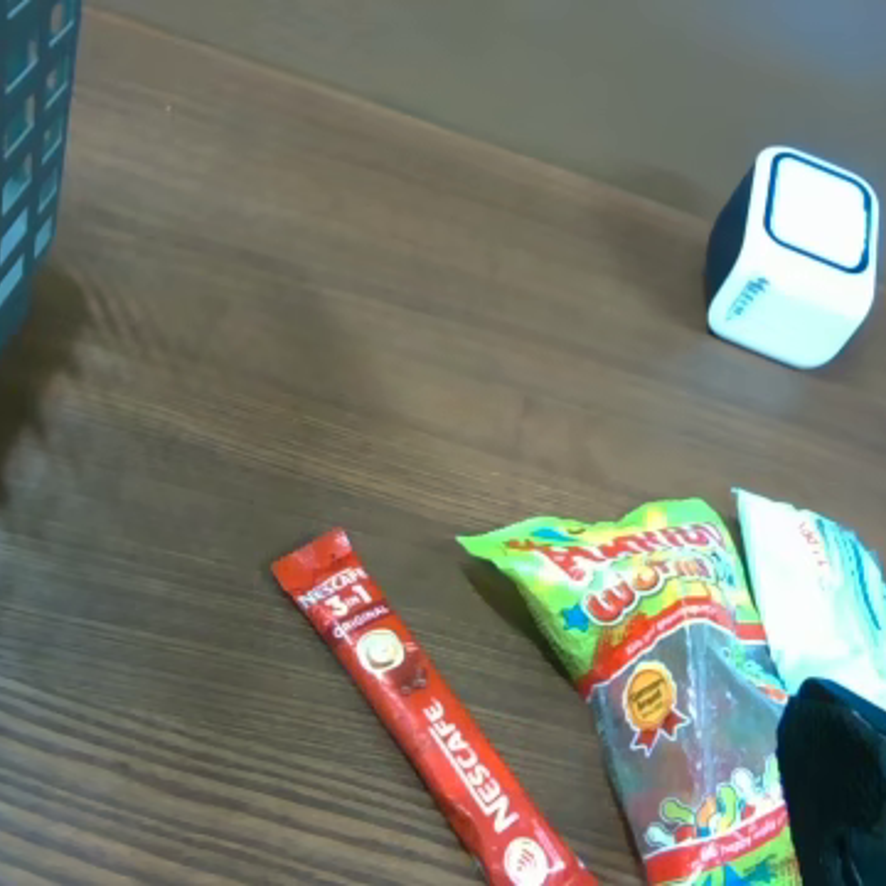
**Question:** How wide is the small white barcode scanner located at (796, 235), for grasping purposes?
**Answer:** approx. 10.5 centimetres

